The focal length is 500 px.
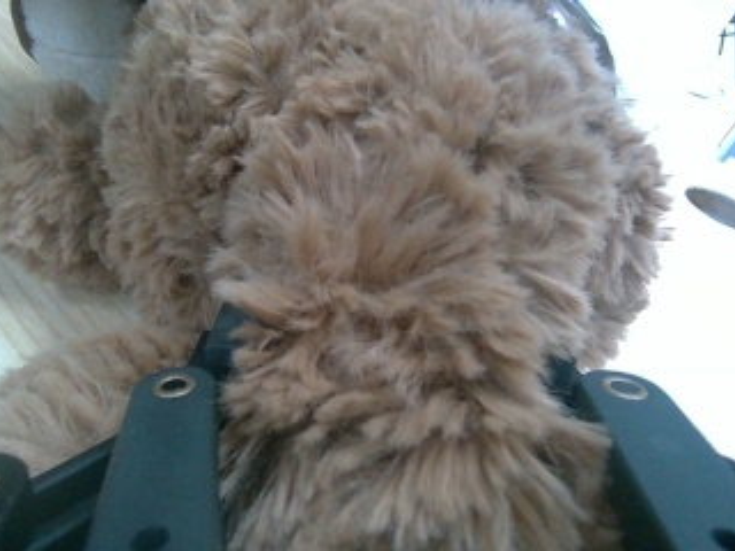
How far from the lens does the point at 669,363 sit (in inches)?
8.72

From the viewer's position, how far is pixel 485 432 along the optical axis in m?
0.066

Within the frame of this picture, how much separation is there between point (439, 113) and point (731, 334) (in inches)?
9.69

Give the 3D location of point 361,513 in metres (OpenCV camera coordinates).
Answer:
(-0.001, 0.030, 0.063)

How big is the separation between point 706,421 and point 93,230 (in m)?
0.227

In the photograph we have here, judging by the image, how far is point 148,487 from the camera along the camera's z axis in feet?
0.171

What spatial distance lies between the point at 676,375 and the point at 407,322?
7.62 inches

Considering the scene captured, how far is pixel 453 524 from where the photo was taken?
0.203ft

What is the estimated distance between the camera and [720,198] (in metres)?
0.376

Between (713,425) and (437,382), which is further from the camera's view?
(713,425)

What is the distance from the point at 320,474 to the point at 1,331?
0.417ft

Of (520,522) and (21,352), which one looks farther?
(21,352)

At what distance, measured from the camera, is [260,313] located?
7.2 cm

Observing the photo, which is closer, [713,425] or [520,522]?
[520,522]

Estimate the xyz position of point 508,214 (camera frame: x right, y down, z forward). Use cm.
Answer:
(2.0, -0.9, 7.3)

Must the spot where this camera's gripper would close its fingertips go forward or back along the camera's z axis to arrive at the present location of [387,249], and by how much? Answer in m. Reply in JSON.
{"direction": "back", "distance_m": 0.040}

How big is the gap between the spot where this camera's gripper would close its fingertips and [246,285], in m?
0.043

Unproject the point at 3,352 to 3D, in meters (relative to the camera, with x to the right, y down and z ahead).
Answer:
(-0.105, 0.022, 0.135)

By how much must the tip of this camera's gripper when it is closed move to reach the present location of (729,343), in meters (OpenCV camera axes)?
(0.168, 0.025, 0.133)

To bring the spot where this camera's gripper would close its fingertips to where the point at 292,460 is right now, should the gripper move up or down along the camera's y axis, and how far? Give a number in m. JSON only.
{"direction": "down", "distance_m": 0.019}

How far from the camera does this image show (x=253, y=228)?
7.5cm

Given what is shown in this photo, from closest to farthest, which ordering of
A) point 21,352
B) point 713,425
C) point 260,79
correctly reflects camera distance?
point 260,79 → point 21,352 → point 713,425

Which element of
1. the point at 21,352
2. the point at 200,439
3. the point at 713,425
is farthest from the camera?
the point at 713,425

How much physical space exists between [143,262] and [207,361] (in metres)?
0.033

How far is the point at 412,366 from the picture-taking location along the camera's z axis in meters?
0.068

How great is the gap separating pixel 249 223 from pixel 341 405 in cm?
3.0

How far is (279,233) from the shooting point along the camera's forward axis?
0.074 meters
